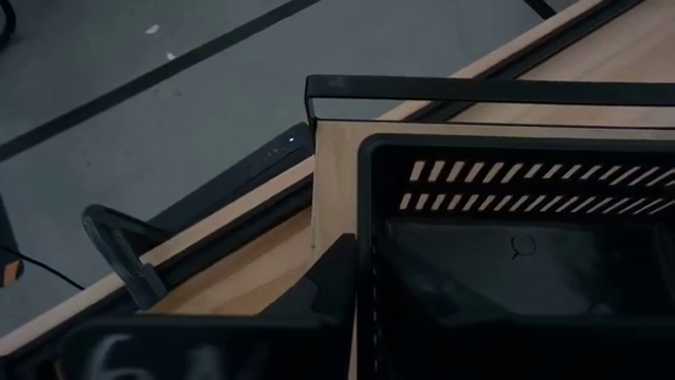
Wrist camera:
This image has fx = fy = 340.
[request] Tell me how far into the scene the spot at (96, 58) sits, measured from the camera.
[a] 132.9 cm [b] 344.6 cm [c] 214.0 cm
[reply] a
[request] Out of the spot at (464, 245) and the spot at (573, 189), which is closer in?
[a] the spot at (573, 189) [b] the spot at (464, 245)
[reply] a
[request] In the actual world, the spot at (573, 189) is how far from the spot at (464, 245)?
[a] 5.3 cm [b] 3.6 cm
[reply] a
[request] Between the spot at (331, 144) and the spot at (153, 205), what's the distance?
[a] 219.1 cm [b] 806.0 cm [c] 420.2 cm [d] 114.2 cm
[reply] d
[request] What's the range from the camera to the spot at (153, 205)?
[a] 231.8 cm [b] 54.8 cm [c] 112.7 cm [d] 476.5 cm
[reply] c
